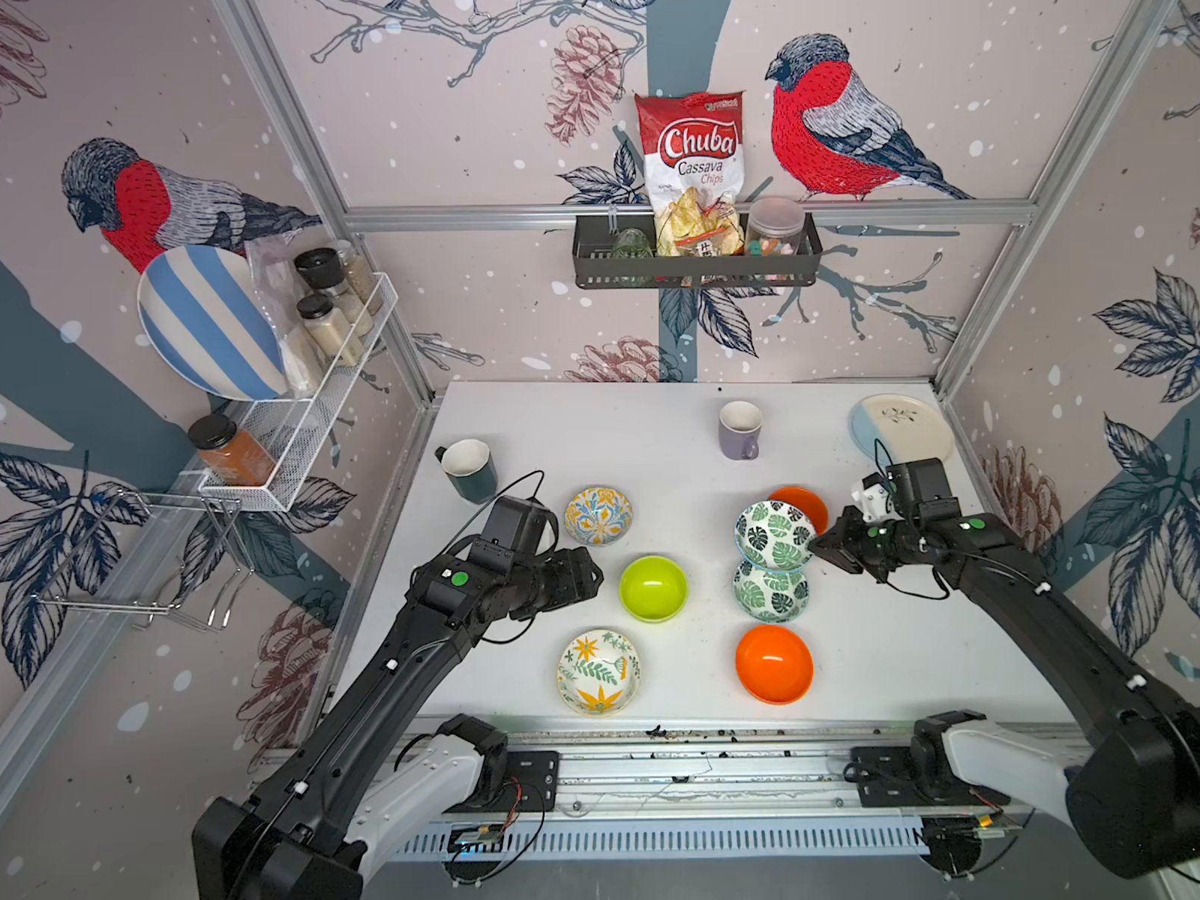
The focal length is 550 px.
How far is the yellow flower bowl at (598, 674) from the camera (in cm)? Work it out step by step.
Real size ≈ 12.1 cm
Edge pixels: (561, 655), (635, 692)
Size in pixels = √((635 - 561)² + (692 - 655)²) = 83 px
Distance from the camera = focal length · real size / size in pixels = 550 · 12.1 / 83 = 80.2 cm
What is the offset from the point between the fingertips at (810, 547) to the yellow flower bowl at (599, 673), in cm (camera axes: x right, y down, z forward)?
-31.6, 19.4, 1.6
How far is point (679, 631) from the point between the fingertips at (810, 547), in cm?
25.4
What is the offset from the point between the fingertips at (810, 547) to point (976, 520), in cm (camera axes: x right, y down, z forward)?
11.8, -7.6, -22.2
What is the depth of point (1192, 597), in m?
0.70
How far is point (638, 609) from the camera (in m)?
0.88
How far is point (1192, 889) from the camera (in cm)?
67.5
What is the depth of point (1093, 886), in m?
0.68
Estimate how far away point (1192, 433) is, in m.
0.70
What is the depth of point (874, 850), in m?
0.70
